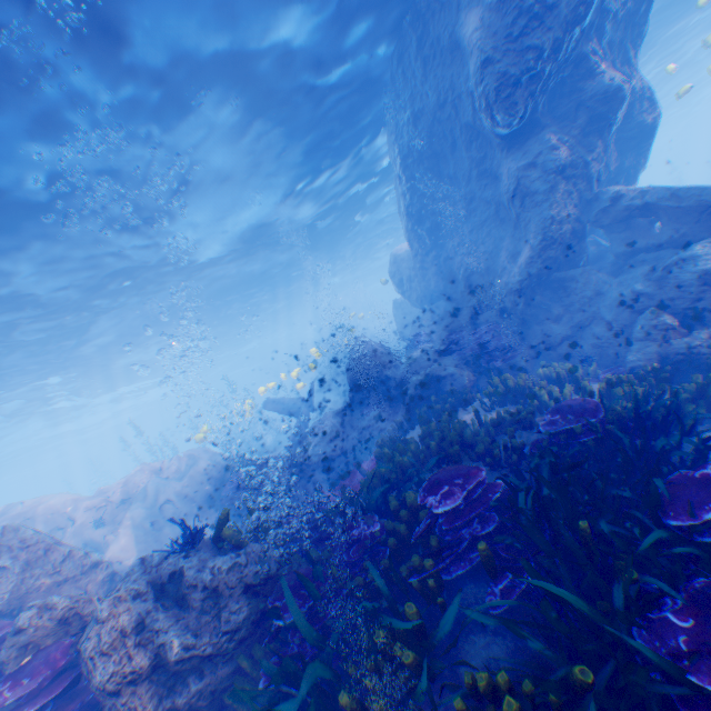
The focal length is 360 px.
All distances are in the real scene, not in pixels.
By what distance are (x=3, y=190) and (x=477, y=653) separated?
14.3 meters

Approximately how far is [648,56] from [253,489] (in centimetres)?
3514

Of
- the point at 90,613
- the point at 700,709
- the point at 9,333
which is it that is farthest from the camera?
the point at 9,333

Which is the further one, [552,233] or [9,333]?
[9,333]

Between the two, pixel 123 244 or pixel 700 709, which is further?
pixel 123 244

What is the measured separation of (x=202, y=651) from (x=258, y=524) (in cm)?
192

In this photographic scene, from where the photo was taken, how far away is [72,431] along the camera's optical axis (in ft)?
167

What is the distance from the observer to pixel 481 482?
4.91 meters

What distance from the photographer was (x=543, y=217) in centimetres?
1027

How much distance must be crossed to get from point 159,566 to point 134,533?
972 centimetres

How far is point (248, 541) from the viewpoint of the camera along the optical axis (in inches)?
211

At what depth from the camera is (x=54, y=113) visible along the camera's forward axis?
8250 mm

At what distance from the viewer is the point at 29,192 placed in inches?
391

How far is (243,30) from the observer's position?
8578 millimetres

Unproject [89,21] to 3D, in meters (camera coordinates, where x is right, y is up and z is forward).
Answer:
(-5.19, 6.51, 6.93)

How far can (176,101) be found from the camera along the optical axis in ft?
31.1

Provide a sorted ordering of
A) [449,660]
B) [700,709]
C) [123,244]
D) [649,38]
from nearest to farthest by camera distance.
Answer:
[700,709] < [449,660] < [123,244] < [649,38]

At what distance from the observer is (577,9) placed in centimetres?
830

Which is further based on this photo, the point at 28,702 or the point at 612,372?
the point at 612,372

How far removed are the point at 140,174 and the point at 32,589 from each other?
1132 cm

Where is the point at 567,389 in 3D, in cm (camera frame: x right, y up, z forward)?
(486, -78, 816)

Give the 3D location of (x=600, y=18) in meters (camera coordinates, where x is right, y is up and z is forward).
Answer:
(6.57, 9.04, 9.53)

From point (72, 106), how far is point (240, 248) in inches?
470
